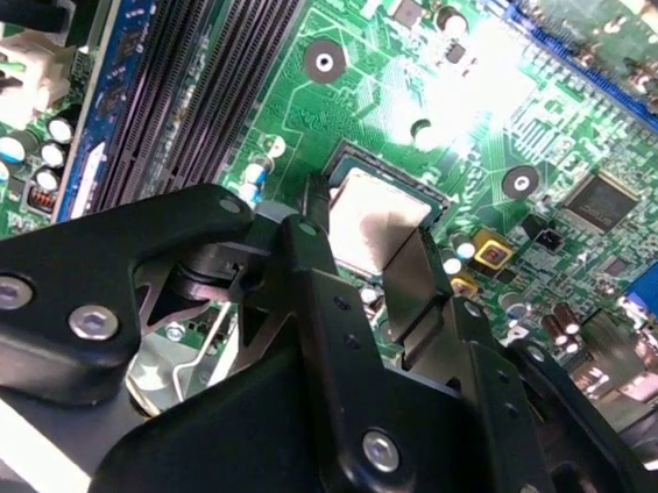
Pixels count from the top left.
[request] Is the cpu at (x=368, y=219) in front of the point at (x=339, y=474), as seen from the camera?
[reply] no
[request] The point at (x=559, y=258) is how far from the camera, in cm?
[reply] 17.0 cm
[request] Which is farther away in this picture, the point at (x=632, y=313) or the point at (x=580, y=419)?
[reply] the point at (x=632, y=313)
